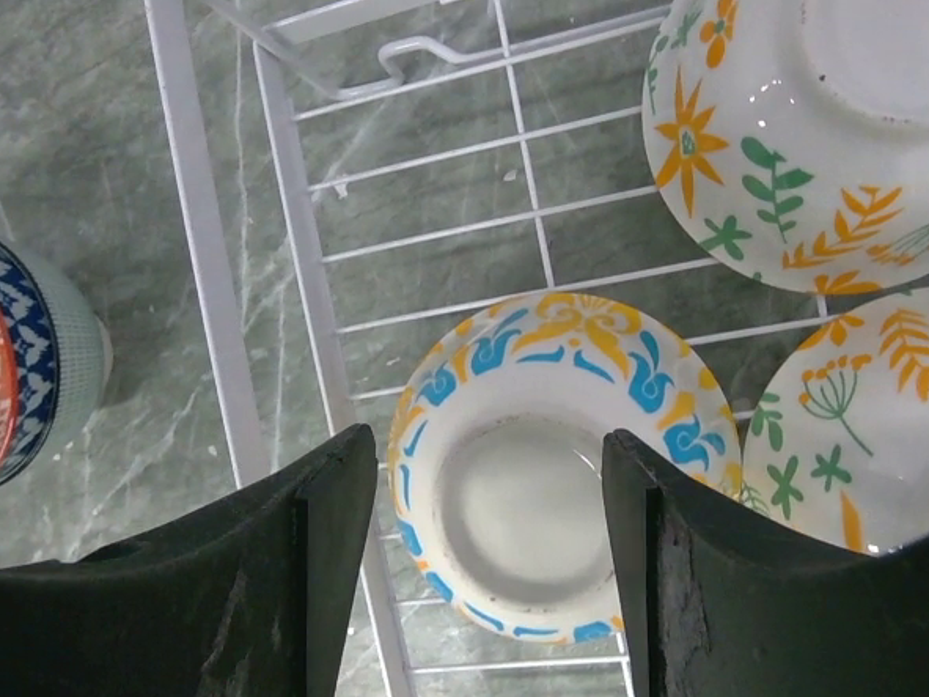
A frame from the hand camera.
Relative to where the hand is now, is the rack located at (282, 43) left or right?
left
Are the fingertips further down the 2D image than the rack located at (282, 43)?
yes
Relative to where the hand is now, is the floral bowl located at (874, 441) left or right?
right
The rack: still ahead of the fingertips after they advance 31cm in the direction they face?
no
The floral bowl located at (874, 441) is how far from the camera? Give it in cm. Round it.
15
